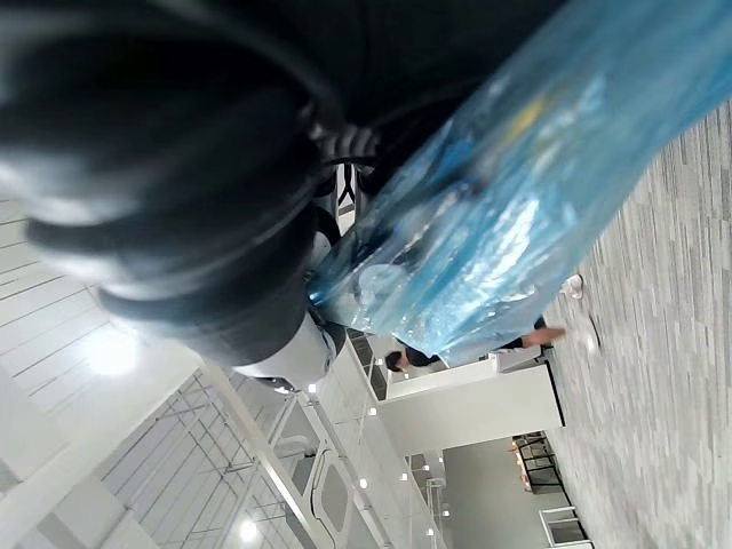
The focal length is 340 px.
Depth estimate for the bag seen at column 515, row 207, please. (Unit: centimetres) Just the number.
9.2
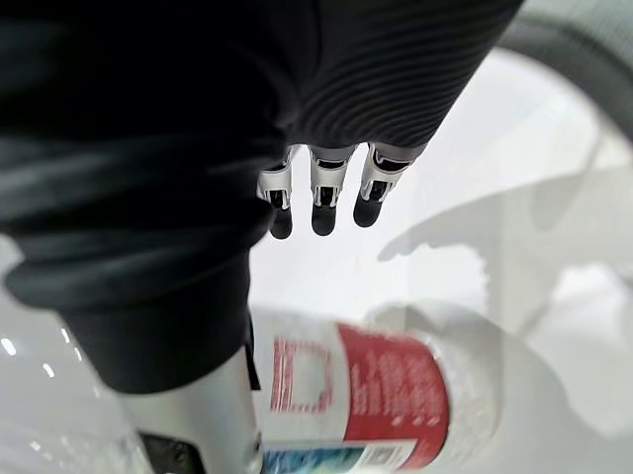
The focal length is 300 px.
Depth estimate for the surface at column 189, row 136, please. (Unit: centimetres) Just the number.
4.4
